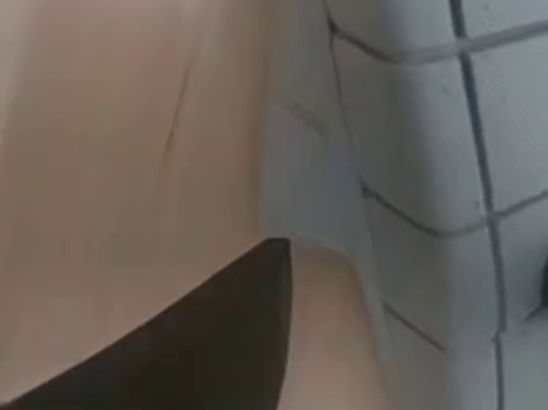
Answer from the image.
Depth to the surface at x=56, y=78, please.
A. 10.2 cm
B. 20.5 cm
A

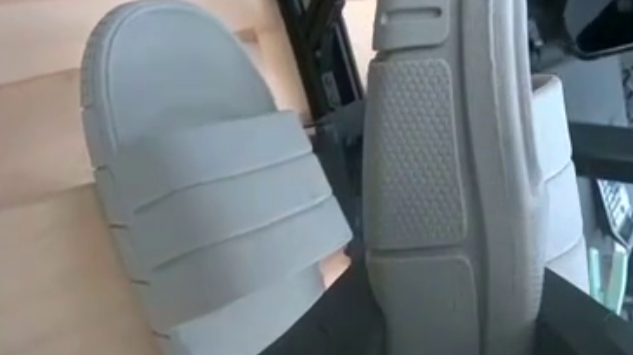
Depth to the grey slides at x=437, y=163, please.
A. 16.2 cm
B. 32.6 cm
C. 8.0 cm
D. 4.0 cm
C

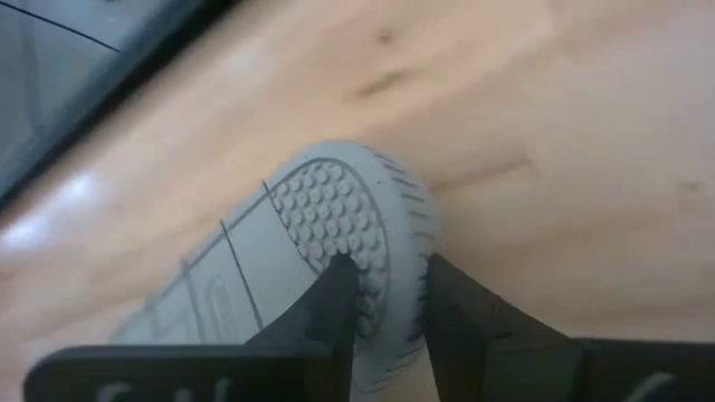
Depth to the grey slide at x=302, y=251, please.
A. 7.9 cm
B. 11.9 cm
B

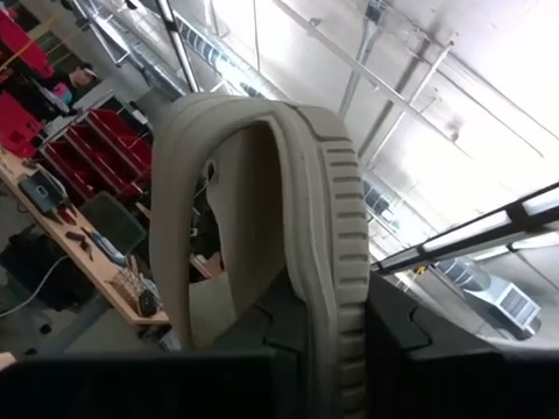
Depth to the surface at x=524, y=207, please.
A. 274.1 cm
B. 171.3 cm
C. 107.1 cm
B

